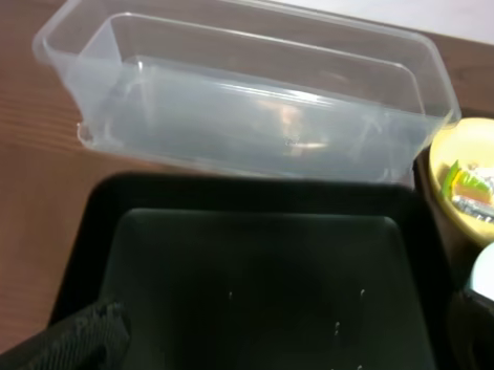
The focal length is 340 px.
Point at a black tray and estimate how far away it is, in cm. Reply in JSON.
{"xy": [277, 277], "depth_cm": 27.3}
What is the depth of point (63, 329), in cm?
7.0
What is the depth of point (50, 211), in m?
0.28
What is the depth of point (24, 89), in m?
0.35
